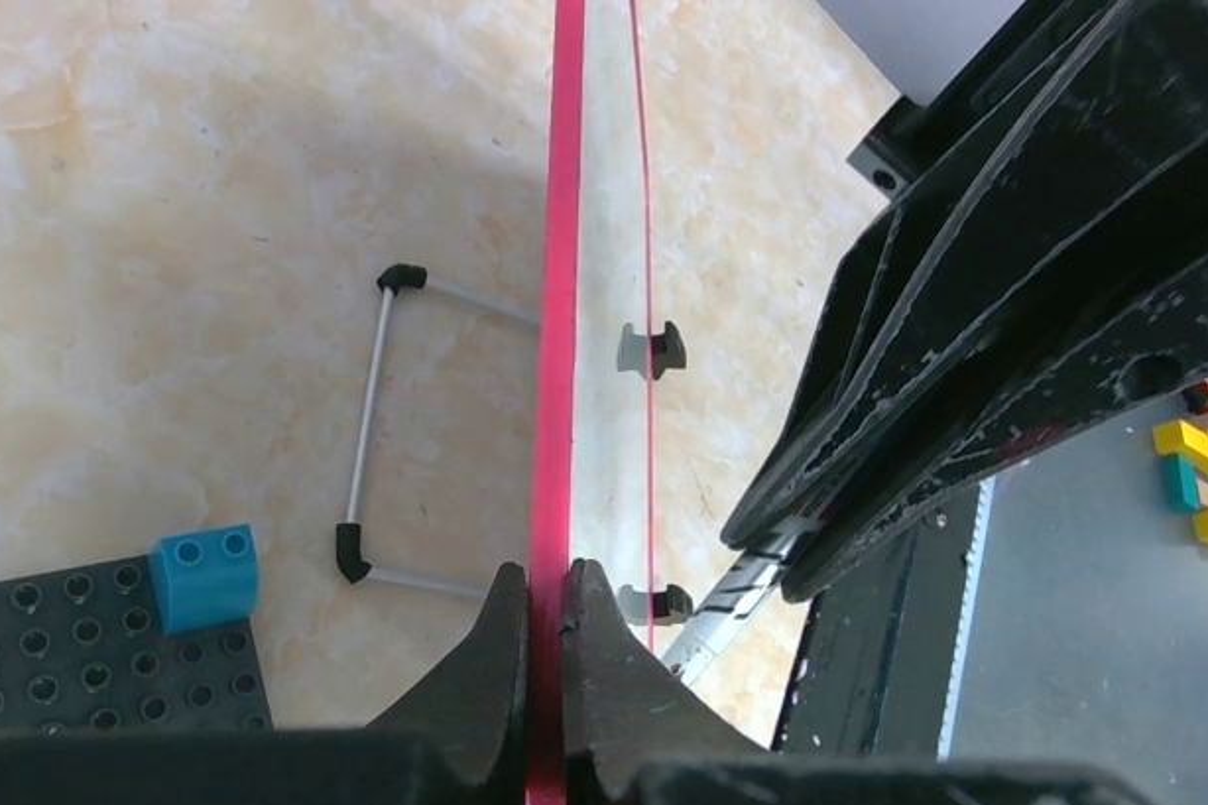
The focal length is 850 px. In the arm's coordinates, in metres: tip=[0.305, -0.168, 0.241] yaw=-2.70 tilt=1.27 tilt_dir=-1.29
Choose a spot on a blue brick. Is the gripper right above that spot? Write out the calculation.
Blue brick: pixel (205, 569)
Where the gripper would land: (283, 700)
Error right in the picture ≈ -0.040 m
Error up in the picture ≈ 0.039 m
Picture right, in the arm's axes = (cos(yaw), sin(yaw)) = (cos(-2.70), sin(-2.70)) = (-0.904, -0.427)
Picture up, in the arm's axes = (-sin(yaw), cos(yaw)) = (0.427, -0.904)
Move = error right × picture right + error up × picture up = -0.040 × (-0.904, -0.427) + 0.039 × (0.427, -0.904) = (0.053, -0.018) m
Goal = tip + move = (0.305, -0.168) + (0.053, -0.018) = (0.358, -0.186) m
Distance to move = √(0.053² + (-0.018)²) = 0.056 m
Lined up (within 0.02 m)? 0.056 ≥ 0.02, so no
